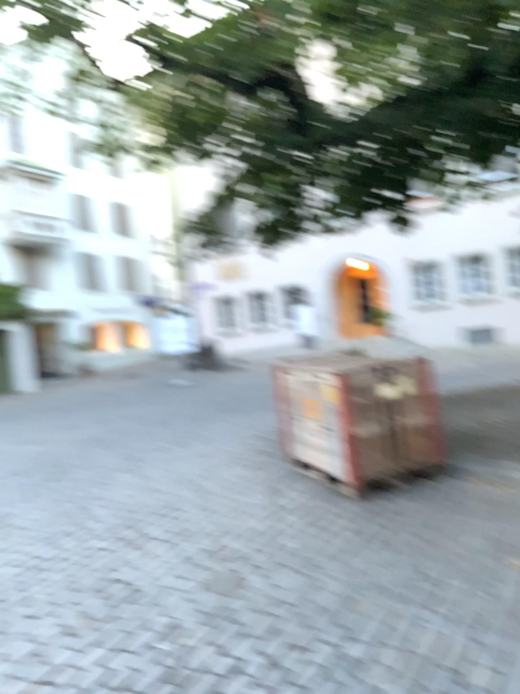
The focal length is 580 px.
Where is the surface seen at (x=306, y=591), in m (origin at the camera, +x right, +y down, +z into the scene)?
(0.24, 1.27, 2.95)

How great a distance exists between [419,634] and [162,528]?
211 centimetres

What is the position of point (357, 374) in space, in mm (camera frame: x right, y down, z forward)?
(781, 274, 4609)

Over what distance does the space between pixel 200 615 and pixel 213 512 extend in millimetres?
1446

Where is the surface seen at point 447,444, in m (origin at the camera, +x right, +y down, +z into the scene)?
(1.43, 0.80, 4.44)

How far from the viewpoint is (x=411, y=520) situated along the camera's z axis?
12.5 feet

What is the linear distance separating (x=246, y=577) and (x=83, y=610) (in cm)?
86

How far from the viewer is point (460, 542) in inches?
134

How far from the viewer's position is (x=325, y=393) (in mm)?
4605

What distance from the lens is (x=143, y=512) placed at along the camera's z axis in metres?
4.39

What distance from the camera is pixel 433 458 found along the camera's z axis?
14.3 feet

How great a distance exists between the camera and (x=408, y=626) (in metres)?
2.52

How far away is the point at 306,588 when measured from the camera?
298cm

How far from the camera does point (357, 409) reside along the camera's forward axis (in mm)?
4680

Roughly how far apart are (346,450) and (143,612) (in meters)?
2.06

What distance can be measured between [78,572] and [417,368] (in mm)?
2742

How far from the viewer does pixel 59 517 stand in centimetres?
439
